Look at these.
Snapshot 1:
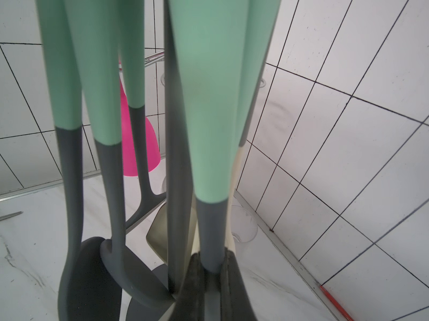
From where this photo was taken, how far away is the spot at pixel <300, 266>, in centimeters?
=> 38.0 cm
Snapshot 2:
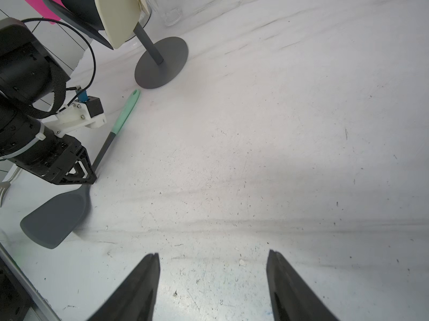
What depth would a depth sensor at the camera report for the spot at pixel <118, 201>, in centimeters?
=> 31.4 cm
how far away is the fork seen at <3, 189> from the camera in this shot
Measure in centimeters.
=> 44.2 cm
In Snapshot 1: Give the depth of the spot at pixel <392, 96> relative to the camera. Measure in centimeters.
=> 22.0 cm
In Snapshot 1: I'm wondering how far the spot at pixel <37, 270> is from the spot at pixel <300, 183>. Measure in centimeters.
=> 48.0 cm
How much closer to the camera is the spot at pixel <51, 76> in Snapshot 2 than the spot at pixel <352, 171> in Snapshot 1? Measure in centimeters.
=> 6.1 cm
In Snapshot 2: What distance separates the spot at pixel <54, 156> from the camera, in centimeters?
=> 26.3 cm
